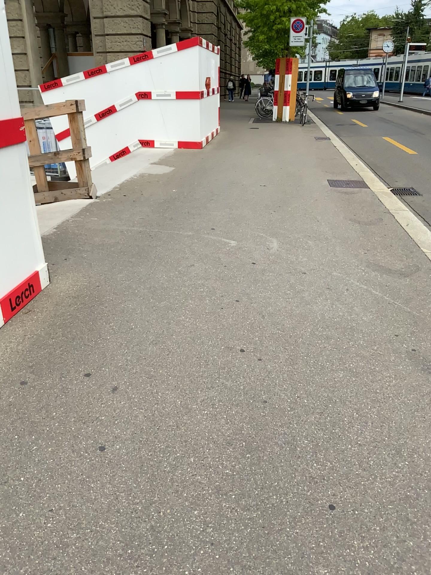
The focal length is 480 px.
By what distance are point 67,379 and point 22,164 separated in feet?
4.83

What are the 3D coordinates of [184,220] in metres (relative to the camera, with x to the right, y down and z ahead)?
(-0.33, -0.68, 4.92)

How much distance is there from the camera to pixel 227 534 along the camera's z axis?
1.56 m

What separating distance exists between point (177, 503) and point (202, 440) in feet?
1.09

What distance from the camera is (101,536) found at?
1543 millimetres

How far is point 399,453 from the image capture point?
1914 millimetres

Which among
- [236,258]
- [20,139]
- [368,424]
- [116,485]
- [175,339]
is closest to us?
[116,485]

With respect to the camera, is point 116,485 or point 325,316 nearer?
point 116,485

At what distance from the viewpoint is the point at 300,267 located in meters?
3.77

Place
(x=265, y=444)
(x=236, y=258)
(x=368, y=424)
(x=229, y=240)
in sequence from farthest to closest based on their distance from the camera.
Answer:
(x=229, y=240), (x=236, y=258), (x=368, y=424), (x=265, y=444)

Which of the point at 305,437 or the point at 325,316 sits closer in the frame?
the point at 305,437

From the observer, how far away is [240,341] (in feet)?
8.85

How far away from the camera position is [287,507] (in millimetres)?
1662

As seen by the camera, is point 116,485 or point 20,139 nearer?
point 116,485

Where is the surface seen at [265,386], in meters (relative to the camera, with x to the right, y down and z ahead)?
(0.24, 0.49, 2.32)

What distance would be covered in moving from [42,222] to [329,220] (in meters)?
2.94

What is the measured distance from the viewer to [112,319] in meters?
2.92

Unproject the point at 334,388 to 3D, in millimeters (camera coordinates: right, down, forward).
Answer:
(572, 497, 2307)

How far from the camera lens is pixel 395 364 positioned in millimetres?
2523

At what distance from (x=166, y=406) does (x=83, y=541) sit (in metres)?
0.72

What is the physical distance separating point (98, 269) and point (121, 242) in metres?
0.67

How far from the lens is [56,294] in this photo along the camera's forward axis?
323 centimetres

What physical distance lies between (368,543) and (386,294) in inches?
81.7
